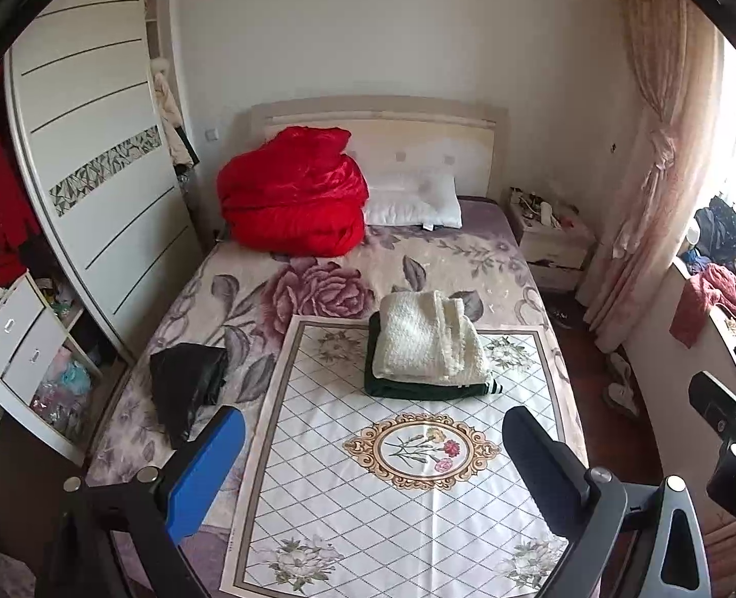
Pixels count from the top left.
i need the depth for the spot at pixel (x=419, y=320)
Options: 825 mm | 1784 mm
825 mm
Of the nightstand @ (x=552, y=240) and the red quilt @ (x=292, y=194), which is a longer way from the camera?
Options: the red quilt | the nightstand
the nightstand
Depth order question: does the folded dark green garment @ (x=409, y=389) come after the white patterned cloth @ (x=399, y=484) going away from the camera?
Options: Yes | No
Yes
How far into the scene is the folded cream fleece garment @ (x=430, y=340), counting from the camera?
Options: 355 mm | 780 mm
780 mm
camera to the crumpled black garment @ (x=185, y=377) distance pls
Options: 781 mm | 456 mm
781 mm
